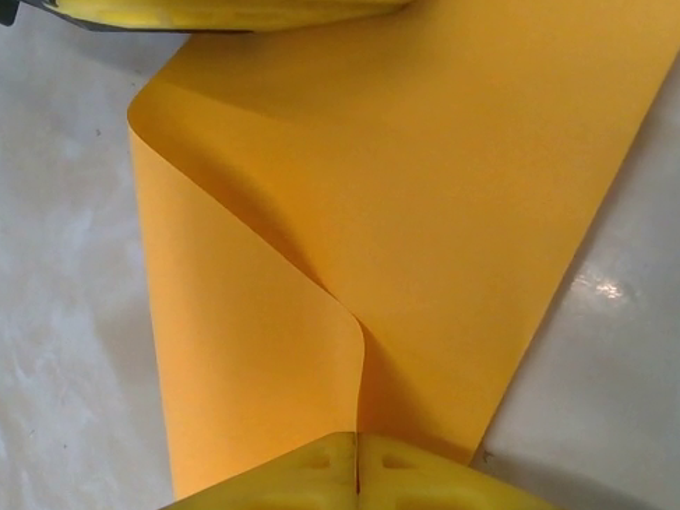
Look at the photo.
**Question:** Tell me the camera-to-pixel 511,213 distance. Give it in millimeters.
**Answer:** approx. 85 mm

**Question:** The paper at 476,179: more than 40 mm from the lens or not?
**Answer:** yep

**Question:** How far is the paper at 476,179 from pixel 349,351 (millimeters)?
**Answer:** approx. 37 mm

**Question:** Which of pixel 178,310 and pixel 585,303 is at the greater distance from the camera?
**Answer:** pixel 178,310

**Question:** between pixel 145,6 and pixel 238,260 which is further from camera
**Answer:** pixel 238,260

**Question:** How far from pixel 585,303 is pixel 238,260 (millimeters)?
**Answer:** approx. 68 mm

